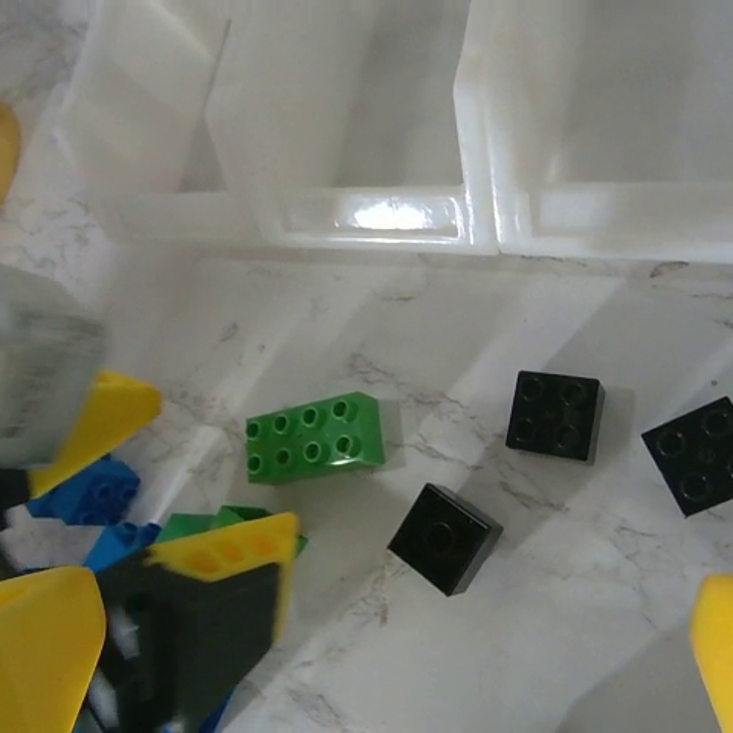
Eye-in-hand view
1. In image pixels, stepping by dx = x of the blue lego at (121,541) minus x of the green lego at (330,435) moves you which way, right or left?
Left.
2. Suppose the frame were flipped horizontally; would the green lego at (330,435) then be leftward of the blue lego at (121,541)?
Yes.
